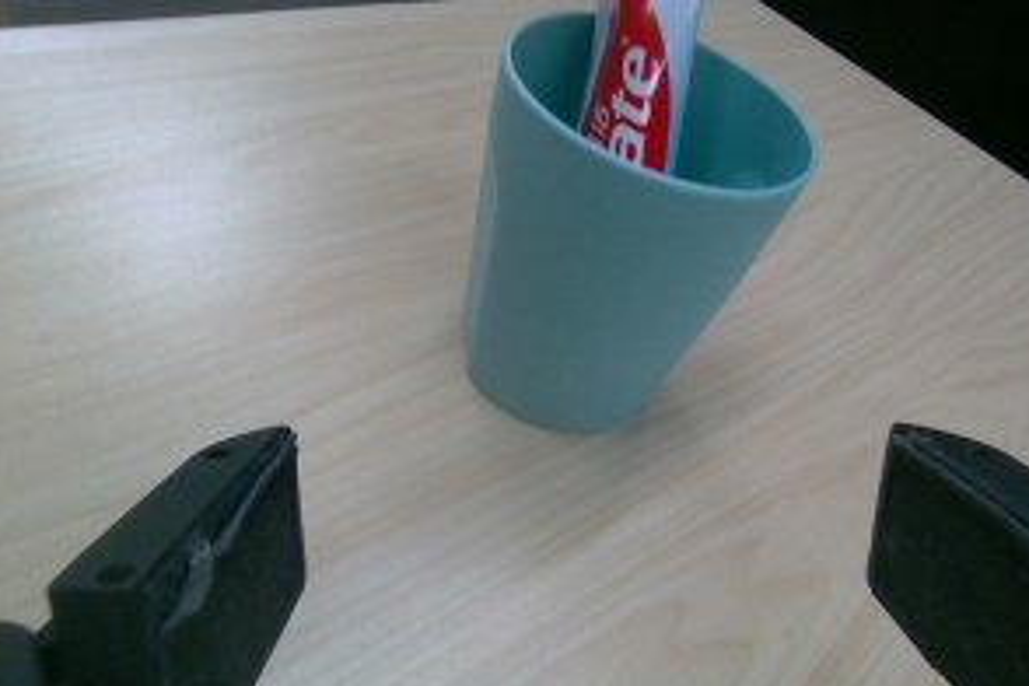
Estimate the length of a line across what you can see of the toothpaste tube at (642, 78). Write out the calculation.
Real span ≈ 2.3 cm
Edge pixels: (594, 70), (684, 86)
Apparent span = sqrt((684 - 594)^2 + (86 - 70)^2) = 91 px
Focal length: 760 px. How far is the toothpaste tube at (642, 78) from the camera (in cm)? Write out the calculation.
Depth = focal length * real span / apparent span = 760 * 2.3 / 91 = 19.2 cm
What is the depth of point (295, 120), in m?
0.326
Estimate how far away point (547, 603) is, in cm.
20.9
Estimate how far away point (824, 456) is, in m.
0.275
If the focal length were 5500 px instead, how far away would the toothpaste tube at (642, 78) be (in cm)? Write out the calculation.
Depth = focal length * real span / apparent span = 5500 * 2.3 / 91 = 139.0 cm
